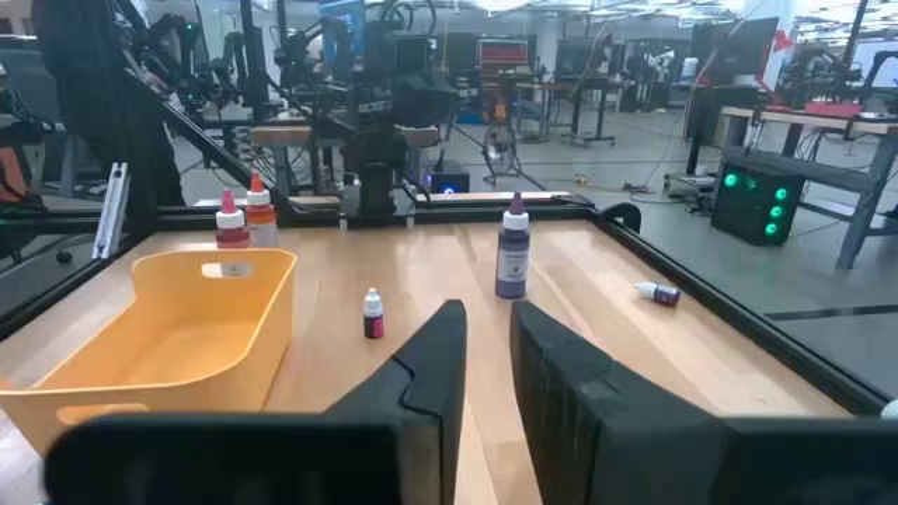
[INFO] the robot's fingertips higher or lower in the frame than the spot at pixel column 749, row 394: higher
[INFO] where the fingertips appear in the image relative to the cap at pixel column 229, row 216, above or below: below
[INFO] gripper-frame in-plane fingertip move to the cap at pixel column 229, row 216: left: 0.243 m, down: 0.078 m
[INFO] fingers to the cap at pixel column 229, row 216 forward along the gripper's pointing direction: 0.367 m
